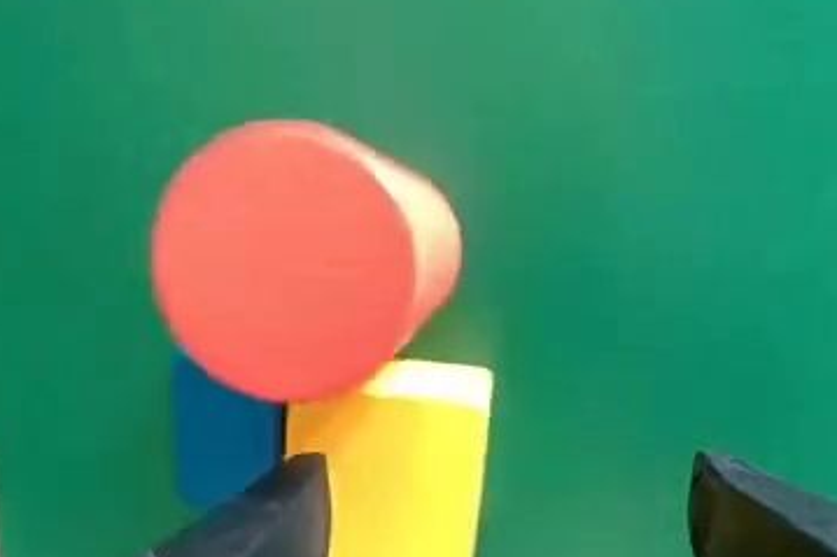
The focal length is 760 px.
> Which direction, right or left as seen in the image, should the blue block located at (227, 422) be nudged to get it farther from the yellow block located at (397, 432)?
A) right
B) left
B) left
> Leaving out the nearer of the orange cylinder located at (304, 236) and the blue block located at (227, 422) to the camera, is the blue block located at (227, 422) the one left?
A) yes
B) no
A) yes
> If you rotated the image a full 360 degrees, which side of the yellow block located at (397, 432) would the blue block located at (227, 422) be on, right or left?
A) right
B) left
B) left
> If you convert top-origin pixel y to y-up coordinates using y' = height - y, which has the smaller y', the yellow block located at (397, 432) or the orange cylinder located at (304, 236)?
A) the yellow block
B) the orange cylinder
A) the yellow block
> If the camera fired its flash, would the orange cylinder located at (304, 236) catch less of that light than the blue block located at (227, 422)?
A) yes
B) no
B) no
